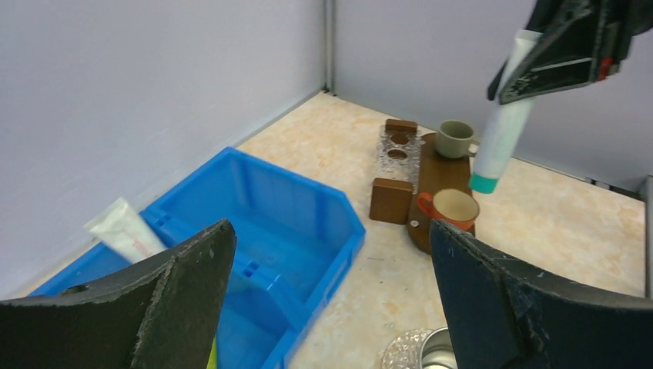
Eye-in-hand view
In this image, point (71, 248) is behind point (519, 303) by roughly 44.1 centimetres.
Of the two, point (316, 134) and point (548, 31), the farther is point (316, 134).
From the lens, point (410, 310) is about 43.2 centimetres away.
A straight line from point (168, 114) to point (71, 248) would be 26.3 centimetres long.
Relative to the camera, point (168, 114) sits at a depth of 57.7 centimetres.
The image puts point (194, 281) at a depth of 10.5 centimetres.
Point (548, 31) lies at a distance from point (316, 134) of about 50.0 centimetres.
